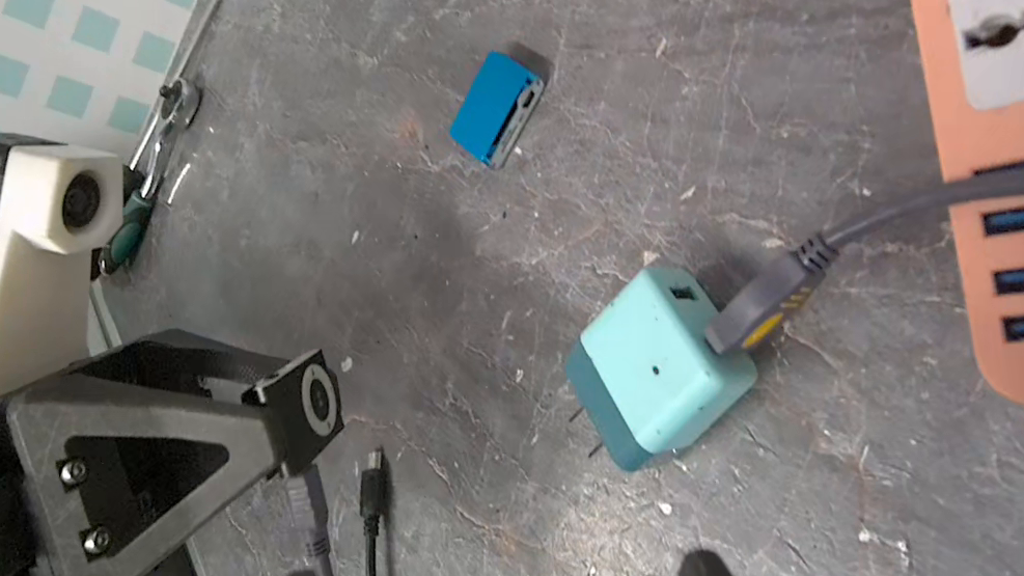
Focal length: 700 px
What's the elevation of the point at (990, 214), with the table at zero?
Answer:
3.0 centimeters
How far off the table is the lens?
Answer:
21.8 centimeters
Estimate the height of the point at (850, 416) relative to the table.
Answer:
0.0 centimeters
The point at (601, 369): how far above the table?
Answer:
2.8 centimeters
